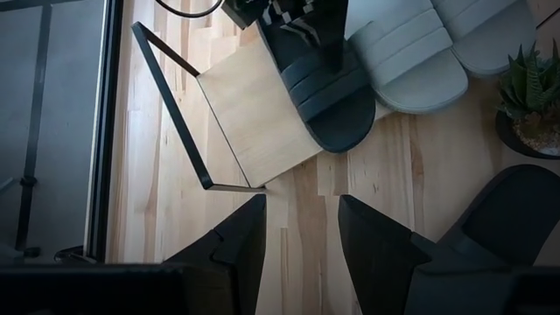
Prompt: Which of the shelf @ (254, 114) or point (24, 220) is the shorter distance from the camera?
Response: The shelf @ (254, 114)

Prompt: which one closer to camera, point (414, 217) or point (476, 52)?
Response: Point (476, 52)

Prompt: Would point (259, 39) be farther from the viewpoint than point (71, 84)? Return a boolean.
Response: False

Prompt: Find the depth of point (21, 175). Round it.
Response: Approximately 1.70 m

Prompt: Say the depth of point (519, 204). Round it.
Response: Approximately 0.35 m

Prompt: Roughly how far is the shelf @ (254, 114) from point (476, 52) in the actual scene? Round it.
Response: Approximately 0.29 m

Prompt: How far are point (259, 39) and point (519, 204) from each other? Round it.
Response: Approximately 0.41 m

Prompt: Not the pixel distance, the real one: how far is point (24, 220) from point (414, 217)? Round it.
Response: Approximately 2.14 m

